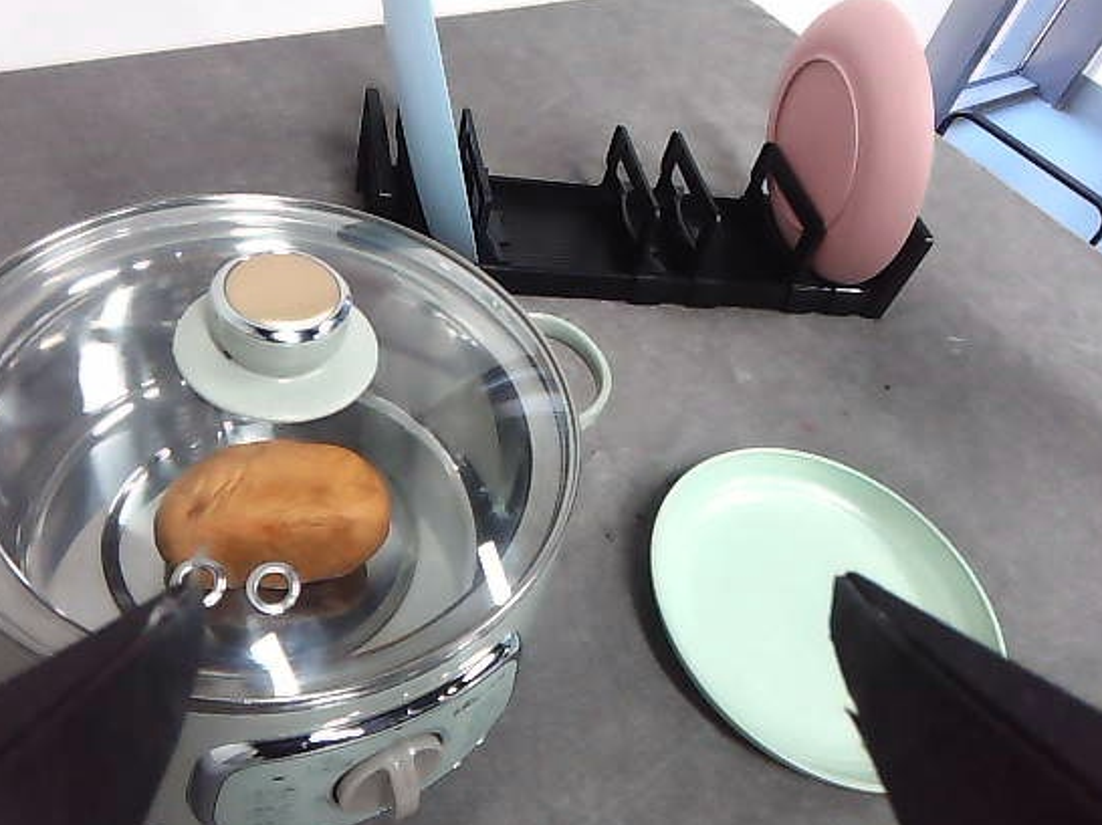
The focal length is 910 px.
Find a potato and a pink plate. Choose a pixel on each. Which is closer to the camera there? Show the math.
Potato: pixel (309, 505), depth ≈ 37.7 cm
Pink plate: pixel (852, 115), depth ≈ 60.3 cm
Depths: 37.7 < 60.3
Closer to the camera: potato
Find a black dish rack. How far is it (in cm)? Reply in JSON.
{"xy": [622, 241], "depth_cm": 69.4}
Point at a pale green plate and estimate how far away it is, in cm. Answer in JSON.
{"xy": [757, 529], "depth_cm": 54.9}
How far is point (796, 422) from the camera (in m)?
0.626
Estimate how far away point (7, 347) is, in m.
0.352
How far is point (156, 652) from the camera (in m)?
0.108
